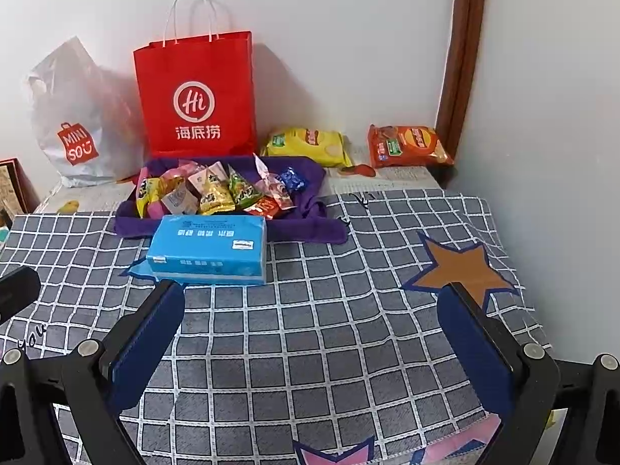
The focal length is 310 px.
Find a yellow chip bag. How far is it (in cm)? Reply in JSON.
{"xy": [311, 145], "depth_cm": 65.3}
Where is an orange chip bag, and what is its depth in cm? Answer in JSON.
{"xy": [406, 145], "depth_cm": 67.5}
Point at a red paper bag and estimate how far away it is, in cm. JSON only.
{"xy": [197, 100], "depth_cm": 54.5}
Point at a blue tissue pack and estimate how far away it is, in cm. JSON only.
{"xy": [210, 251], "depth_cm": 37.0}
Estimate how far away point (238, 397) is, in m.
0.271
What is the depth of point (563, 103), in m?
0.359
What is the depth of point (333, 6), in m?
0.564
